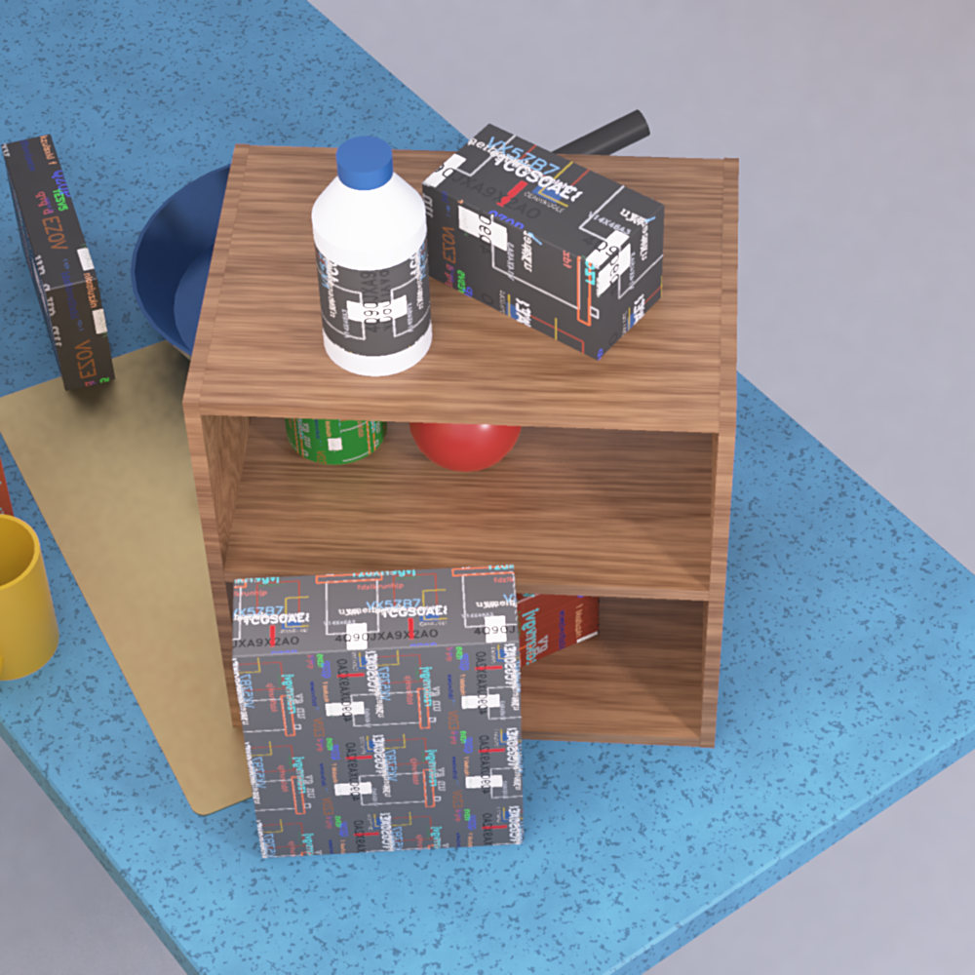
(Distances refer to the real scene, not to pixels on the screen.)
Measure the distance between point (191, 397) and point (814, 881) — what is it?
103.8cm

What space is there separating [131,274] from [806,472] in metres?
0.51

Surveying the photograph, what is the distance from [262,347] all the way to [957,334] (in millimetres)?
1418

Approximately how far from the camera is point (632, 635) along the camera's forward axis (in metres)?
1.74

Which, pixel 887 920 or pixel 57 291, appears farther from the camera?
pixel 887 920

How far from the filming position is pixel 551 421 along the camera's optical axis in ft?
4.85

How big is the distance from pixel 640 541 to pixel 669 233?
186 millimetres

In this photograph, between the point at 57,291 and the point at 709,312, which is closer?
the point at 709,312

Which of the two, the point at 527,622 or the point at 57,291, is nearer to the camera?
the point at 527,622

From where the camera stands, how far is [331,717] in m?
1.54

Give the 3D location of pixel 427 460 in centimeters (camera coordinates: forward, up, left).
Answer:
(165.1, 1.7, 3.7)

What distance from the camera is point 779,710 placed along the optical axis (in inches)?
67.29

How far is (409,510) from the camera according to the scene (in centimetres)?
162.3

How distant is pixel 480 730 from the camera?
5.098 ft

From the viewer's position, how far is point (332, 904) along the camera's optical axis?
1.62 m

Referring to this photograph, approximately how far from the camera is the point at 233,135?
2.10 metres

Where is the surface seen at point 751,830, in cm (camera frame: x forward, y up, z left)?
(164.7, -21.2, -16.3)
